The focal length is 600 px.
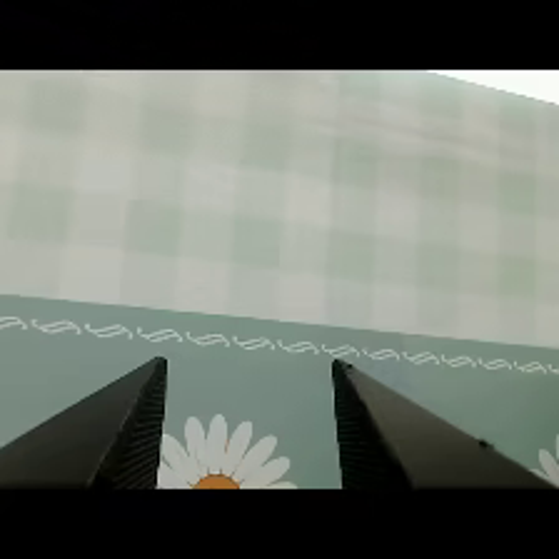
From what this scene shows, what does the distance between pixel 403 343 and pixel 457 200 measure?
0.444 ft

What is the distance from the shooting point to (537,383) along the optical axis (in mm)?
504

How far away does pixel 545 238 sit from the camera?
530mm

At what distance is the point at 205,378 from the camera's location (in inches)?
16.65

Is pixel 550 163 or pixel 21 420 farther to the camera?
pixel 550 163

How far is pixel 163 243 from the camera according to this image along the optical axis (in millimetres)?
430

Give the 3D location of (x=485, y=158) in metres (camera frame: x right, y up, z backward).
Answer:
(0.197, 0.115, -0.526)

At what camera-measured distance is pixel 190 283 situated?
0.43 meters

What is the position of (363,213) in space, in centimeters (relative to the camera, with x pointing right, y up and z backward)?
(8.2, 6.1, -48.1)

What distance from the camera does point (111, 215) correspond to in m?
0.42

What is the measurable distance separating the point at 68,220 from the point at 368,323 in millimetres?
234

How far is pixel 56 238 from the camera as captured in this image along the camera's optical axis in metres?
0.41

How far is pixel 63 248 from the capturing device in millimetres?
409

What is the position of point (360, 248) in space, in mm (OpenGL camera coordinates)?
(79, 32, -475)

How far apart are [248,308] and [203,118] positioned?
0.15 m

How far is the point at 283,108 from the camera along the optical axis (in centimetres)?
47.6

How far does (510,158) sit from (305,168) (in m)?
0.20

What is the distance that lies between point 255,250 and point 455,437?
37.0cm

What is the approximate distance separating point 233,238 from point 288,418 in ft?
0.45
